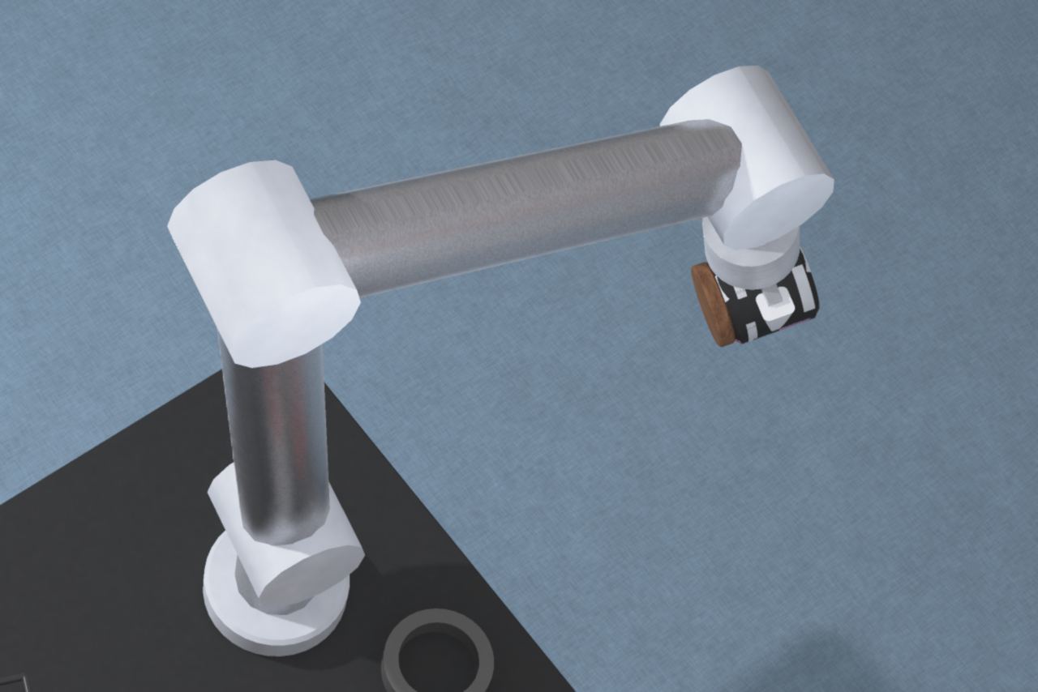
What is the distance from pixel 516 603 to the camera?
3.340 m

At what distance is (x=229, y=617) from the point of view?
2.568 meters

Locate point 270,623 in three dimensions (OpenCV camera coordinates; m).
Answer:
(-0.230, 0.257, 2.572)

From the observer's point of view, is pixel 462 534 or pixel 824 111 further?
pixel 824 111

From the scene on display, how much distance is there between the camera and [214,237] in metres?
1.989

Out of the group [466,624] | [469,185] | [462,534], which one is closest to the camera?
[469,185]

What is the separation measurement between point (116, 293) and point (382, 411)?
1.194ft

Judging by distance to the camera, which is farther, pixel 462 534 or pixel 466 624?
pixel 462 534

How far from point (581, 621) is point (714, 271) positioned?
994mm

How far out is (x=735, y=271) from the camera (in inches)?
94.57

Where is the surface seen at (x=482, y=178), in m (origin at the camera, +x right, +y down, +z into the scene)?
(-0.028, -0.127, 2.106)

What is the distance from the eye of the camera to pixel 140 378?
341.1 cm

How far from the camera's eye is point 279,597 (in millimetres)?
2477

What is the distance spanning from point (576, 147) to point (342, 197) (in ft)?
0.718

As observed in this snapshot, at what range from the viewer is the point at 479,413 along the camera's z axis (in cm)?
345.3

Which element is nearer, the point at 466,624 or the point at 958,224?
the point at 466,624

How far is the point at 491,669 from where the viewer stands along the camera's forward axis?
8.506 feet

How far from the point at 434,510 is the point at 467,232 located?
1332 mm

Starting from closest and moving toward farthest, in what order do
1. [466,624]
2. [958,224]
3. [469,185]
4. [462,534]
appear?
[469,185] → [466,624] → [462,534] → [958,224]

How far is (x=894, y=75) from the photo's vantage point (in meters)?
3.784

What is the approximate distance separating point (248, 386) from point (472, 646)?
561mm

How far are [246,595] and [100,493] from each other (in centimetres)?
19.1

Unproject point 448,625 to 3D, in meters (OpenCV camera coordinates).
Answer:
(-0.066, 0.262, 2.610)
